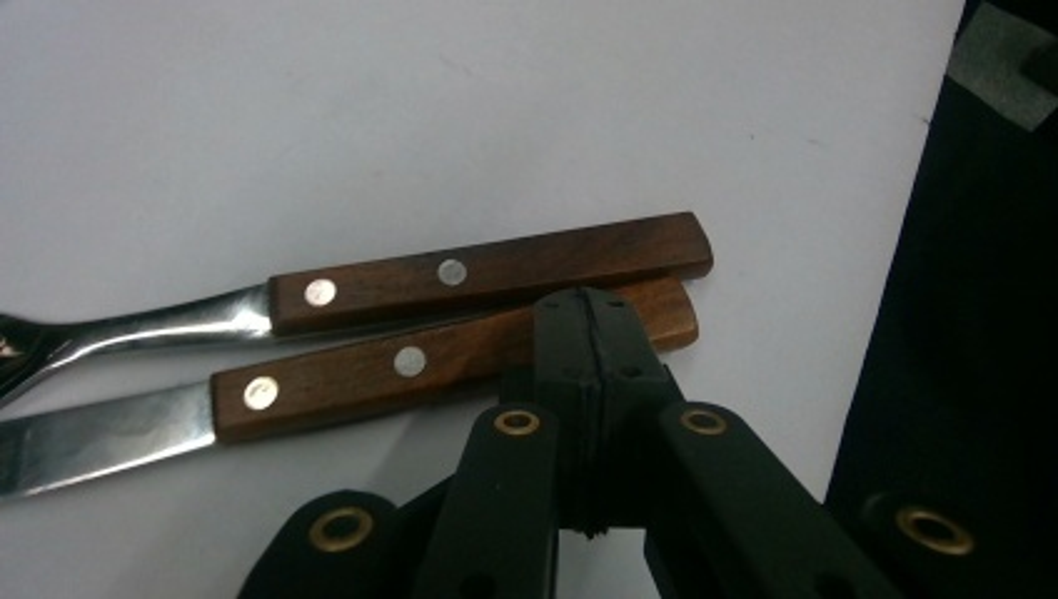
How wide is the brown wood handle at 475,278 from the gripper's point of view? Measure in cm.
1.3 cm.
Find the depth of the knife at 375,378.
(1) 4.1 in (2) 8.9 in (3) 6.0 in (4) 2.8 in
1
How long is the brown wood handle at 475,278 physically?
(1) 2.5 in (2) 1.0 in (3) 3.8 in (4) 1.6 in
3
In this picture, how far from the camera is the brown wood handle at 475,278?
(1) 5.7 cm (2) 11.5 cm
2
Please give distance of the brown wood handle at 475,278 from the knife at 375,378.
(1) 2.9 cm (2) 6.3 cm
1
